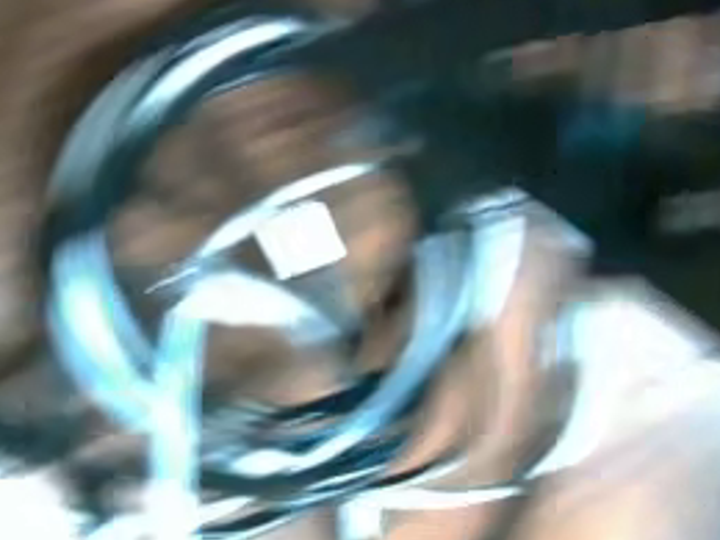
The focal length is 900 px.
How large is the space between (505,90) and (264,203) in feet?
0.217

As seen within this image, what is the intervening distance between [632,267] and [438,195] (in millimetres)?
97

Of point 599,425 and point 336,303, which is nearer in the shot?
point 336,303

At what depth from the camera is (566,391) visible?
27.3cm

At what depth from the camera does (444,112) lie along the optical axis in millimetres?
154

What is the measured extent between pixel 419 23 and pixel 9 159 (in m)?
0.078

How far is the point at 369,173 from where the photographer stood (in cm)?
21.8

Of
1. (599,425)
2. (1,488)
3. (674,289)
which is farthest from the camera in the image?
(599,425)

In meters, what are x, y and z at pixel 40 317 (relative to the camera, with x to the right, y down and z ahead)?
(-0.063, 0.009, 0.171)

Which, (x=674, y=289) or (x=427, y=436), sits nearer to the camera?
(x=674, y=289)

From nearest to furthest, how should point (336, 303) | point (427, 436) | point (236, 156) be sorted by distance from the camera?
1. point (236, 156)
2. point (336, 303)
3. point (427, 436)

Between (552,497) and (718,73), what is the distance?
0.183m

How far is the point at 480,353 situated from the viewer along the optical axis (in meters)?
0.249

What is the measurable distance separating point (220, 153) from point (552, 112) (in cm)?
7.2

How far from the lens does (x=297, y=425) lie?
0.209 m

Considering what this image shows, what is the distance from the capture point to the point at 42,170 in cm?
16.8

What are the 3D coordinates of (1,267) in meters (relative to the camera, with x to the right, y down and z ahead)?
(-0.069, -0.001, 0.165)

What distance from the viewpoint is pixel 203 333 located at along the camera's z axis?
7.65 inches

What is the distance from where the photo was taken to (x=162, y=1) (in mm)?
180

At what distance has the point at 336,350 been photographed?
218mm

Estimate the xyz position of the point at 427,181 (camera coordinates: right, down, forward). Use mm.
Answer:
(15, -21, 230)

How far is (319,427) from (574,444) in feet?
0.332

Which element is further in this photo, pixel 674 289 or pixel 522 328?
pixel 522 328
